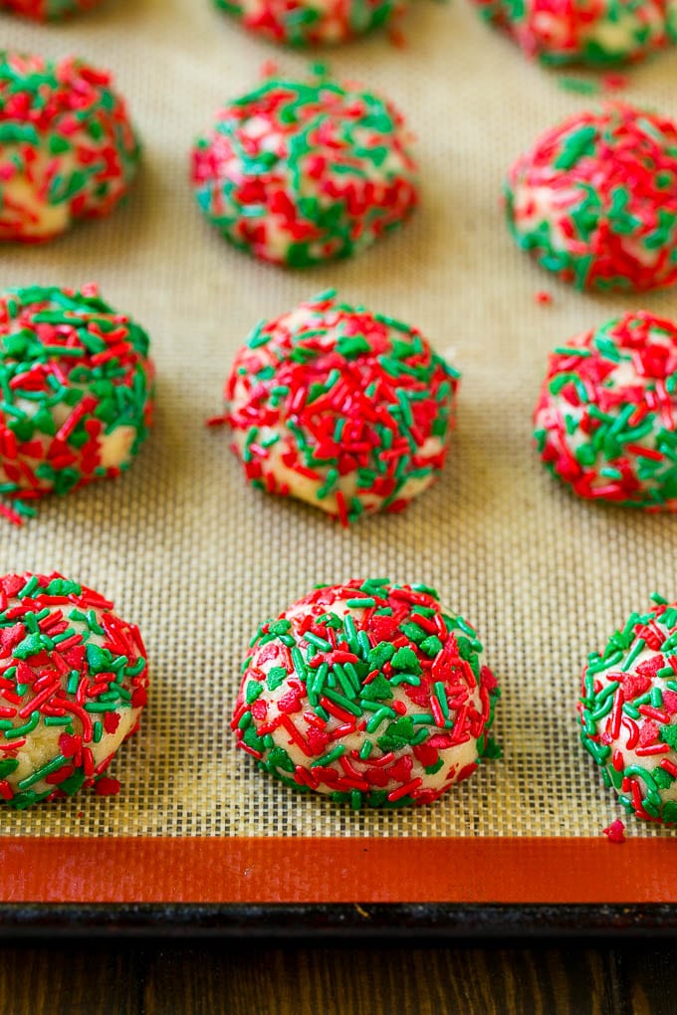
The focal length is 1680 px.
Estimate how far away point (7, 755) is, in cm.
28.6
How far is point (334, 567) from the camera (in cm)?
32.7
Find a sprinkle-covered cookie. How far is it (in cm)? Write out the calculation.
Location: (367, 697)
Endpoints: (242, 689), (493, 703)
Apparent span = sqrt((493 - 242)^2 + (703 - 689)^2) = 251 px
Physical span ≈ 4.4 cm
Depth = focal length * physical span / apparent span = 1680 * 4.4 / 251 = 29.5 cm
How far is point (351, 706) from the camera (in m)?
0.29
